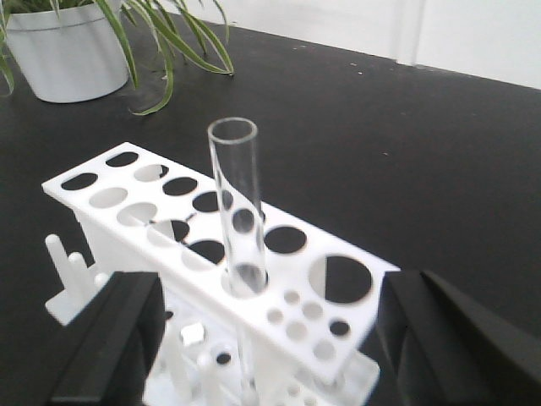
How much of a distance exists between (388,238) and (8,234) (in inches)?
13.58

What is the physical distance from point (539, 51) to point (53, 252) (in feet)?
2.075

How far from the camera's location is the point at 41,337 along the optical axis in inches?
11.61

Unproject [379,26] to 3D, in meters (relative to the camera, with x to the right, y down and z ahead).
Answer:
(0.183, -0.270, 0.707)

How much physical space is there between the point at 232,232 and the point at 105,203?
0.129m

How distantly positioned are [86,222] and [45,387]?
21.5 centimetres

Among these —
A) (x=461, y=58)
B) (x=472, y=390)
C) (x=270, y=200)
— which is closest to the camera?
(x=472, y=390)

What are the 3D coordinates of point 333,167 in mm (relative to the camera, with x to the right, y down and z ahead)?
(69, -22, 457)

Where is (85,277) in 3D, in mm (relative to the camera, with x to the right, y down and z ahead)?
(-119, 58, 272)

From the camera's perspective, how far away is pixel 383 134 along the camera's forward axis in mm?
513

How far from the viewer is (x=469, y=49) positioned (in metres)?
0.631

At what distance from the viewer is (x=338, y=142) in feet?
1.642

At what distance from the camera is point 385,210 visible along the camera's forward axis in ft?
1.295

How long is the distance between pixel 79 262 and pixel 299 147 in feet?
0.966

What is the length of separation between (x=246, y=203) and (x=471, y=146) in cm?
39.2

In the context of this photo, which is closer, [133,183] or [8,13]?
[133,183]

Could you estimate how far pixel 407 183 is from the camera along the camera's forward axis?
1.404ft

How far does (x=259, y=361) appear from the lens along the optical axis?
0.224 meters

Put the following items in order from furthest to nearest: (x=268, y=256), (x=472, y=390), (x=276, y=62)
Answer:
(x=276, y=62)
(x=268, y=256)
(x=472, y=390)

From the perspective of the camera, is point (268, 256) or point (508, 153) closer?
point (268, 256)

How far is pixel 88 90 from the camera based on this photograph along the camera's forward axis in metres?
0.619

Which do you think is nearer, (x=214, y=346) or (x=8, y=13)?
(x=214, y=346)

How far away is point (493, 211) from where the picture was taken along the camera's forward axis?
38.8cm
